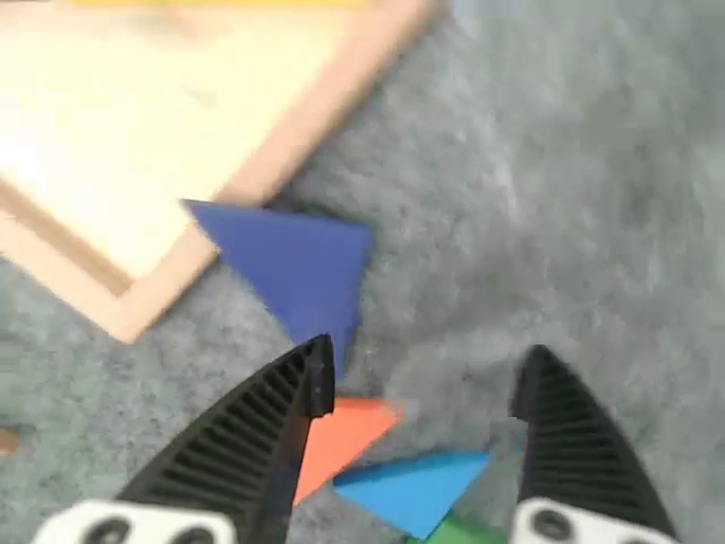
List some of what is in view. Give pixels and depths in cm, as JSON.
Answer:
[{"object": "light blue triangle", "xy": [412, 489], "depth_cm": 16.5}, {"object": "dark blue triangle", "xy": [297, 264], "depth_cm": 13.9}]

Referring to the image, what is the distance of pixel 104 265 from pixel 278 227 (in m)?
0.052

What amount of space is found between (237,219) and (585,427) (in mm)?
89

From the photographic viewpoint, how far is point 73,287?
141mm

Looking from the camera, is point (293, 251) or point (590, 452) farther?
point (293, 251)

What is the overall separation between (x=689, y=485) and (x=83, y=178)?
0.727ft

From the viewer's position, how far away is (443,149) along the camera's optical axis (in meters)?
0.145

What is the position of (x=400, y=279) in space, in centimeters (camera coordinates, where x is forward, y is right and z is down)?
(15.4, 1.3, 0.4)

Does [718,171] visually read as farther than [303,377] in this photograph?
Yes

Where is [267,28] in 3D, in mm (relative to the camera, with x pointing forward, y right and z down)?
(133, -23, -61)

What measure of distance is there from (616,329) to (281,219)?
4.40 inches

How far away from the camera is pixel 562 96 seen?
144 millimetres

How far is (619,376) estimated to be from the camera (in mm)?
169

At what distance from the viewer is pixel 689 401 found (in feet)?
0.570

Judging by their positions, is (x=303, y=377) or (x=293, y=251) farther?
(x=293, y=251)

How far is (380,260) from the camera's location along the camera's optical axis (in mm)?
152

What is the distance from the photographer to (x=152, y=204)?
0.466 feet

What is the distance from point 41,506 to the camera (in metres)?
0.163
